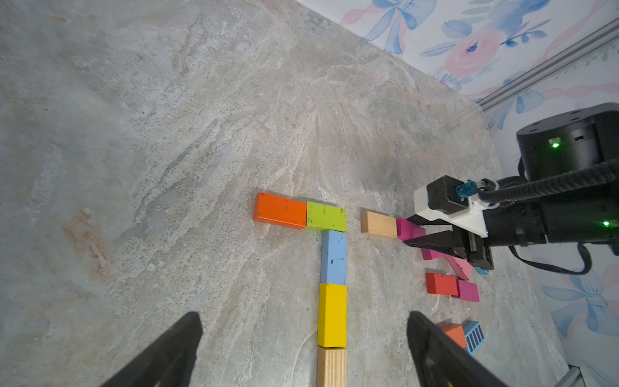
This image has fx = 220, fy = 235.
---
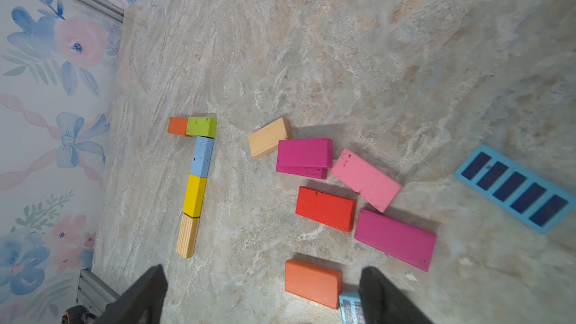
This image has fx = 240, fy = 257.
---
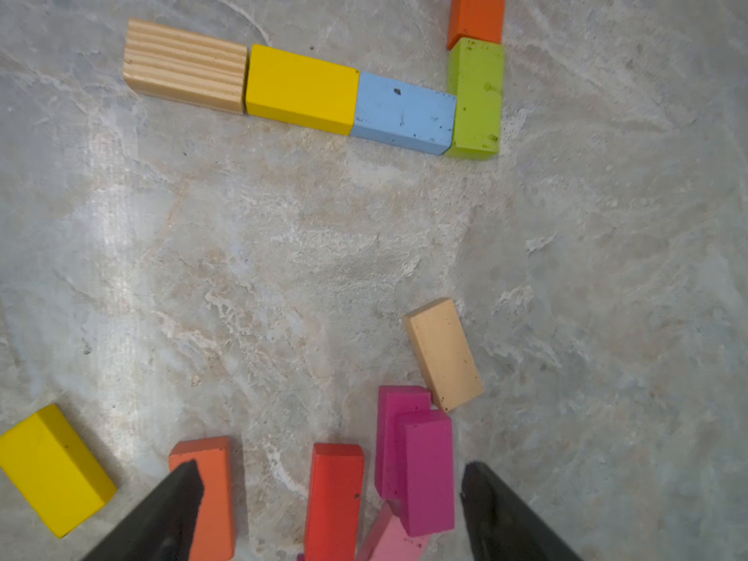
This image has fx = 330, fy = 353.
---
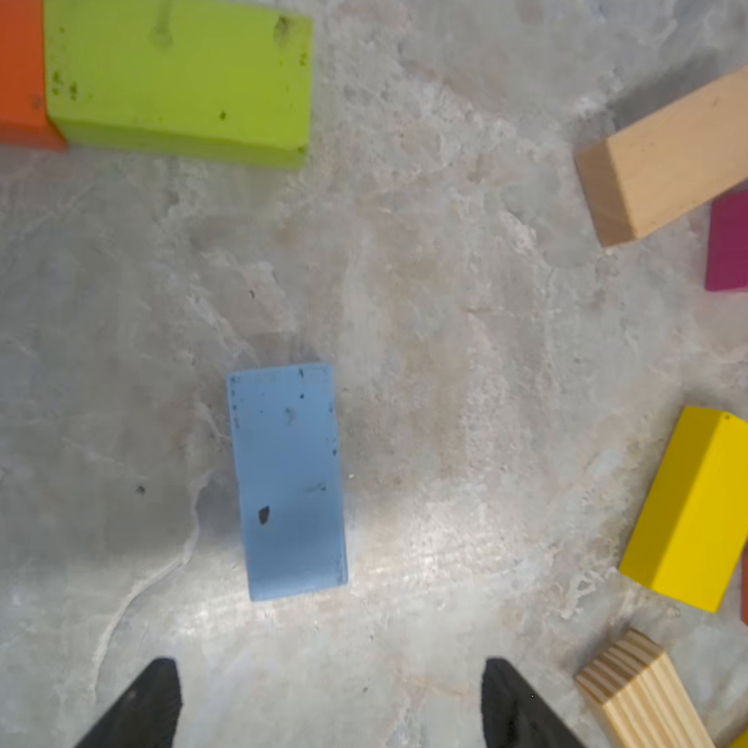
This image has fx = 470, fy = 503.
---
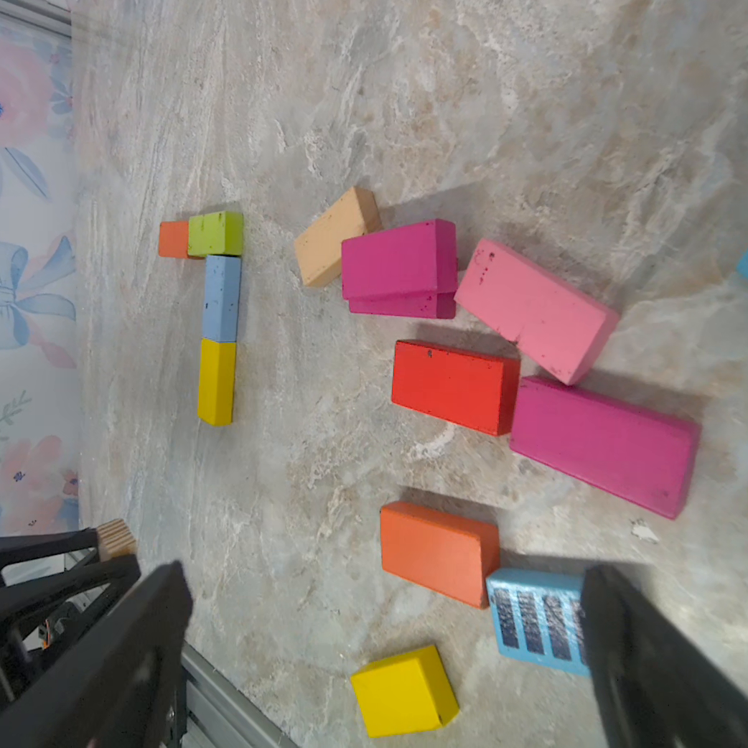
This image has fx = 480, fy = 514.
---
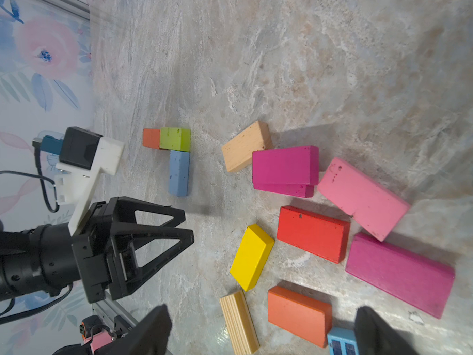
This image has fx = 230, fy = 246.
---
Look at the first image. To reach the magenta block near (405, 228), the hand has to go right.
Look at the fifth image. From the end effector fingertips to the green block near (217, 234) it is 0.32 m.
